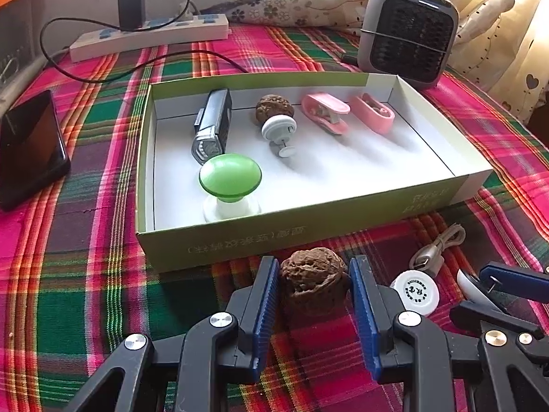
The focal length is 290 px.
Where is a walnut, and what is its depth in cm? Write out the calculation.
Pixel: (272, 105)
Opposite edges: (255, 112), (289, 103)
Apparent span = √((289 − 255)² + (112 − 103)²) = 35 px
True span ≈ 2.8 cm
Distance from the camera = focal length × true span / apparent span = 290 × 2.8 / 35 = 23.2 cm
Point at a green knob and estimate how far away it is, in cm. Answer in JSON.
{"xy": [228, 178], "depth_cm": 14.3}
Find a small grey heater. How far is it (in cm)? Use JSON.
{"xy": [411, 25], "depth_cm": 29.2}
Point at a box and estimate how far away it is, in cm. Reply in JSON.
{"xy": [358, 179], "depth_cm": 20.8}
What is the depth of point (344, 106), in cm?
22.9
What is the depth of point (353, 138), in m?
0.24
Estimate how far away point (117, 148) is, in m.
0.19
